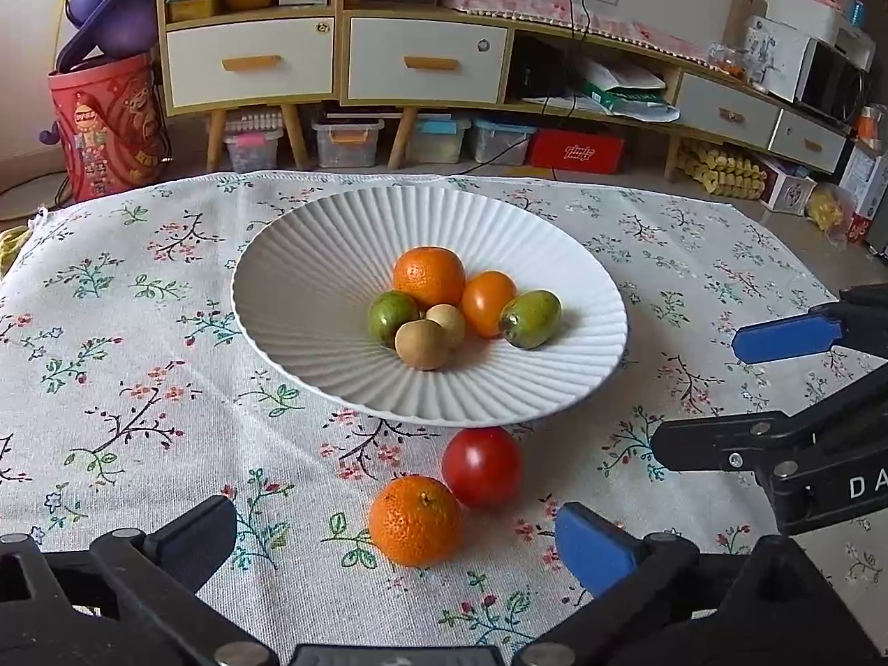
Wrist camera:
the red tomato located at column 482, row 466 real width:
3 centimetres.
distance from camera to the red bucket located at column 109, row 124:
92 centimetres.
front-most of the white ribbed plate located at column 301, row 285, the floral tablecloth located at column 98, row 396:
The floral tablecloth.
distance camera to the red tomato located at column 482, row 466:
20 centimetres.
